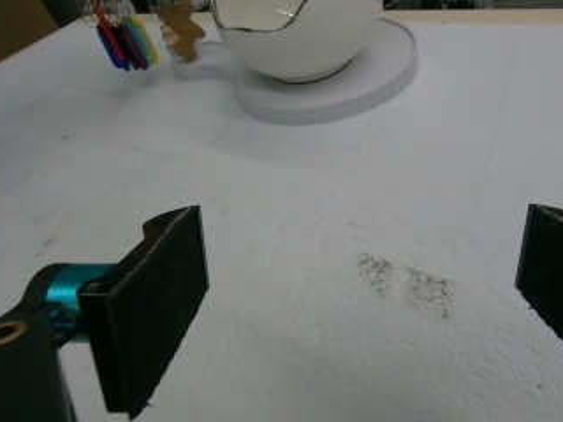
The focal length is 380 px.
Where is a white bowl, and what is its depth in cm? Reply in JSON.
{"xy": [294, 39], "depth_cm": 26.2}
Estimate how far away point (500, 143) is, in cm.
24.6
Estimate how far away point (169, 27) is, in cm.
36.1
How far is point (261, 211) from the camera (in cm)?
24.3
